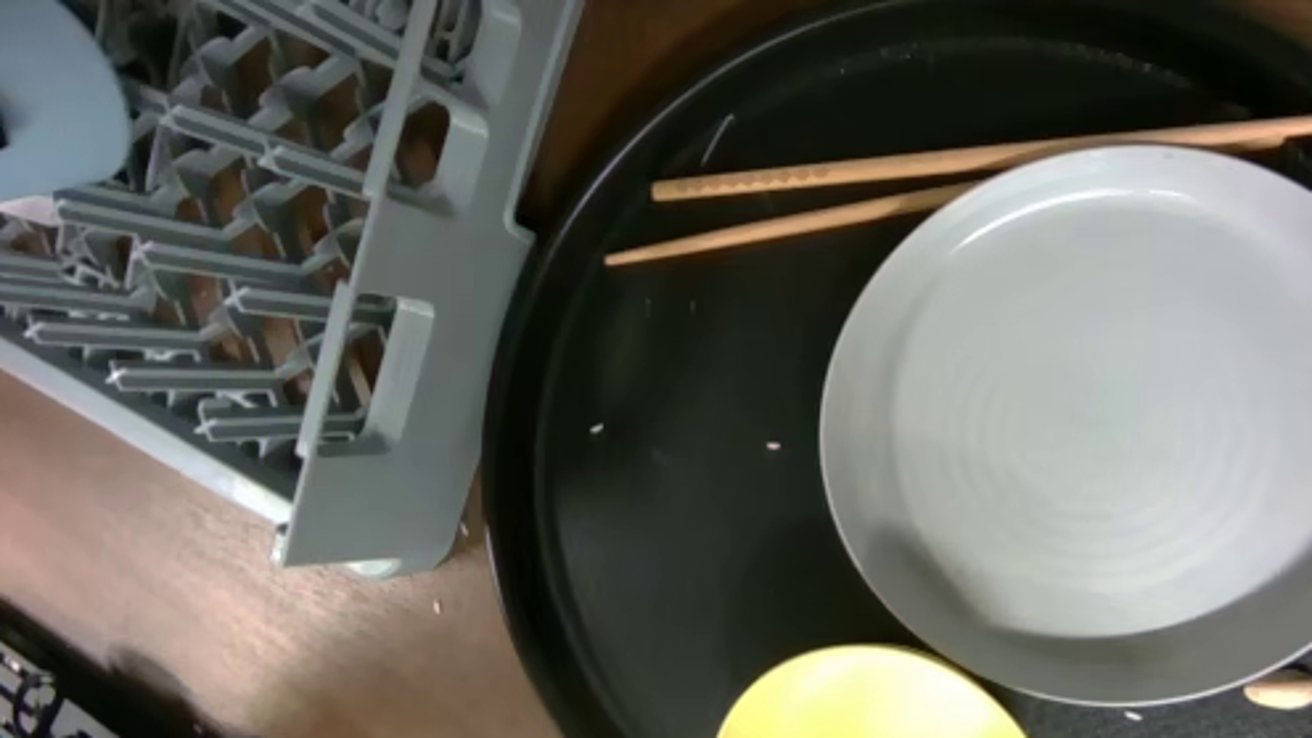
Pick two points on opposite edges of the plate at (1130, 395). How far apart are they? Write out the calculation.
Real span ≈ 18.6 cm
Edges: (1130, 146), (1130, 702)
Span in pixels = 702 − 146 = 556 px
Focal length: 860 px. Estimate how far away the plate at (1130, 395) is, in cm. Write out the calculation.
Depth = focal length × real span ÷ span in pixels = 860 × 18.6 ÷ 556 = 28.8 cm
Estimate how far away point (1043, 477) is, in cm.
31.3
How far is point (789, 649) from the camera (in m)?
0.355
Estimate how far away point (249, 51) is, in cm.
41.5
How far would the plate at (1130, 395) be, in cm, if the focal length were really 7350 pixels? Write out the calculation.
Depth = focal length × real span ÷ span in pixels = 7350 × 18.6 ÷ 556 = 245.9 cm
